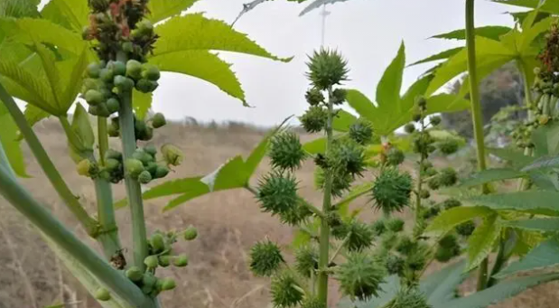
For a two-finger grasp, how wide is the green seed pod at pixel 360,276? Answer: Around 24 mm across.
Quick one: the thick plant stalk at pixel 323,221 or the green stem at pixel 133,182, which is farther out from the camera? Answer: The thick plant stalk.
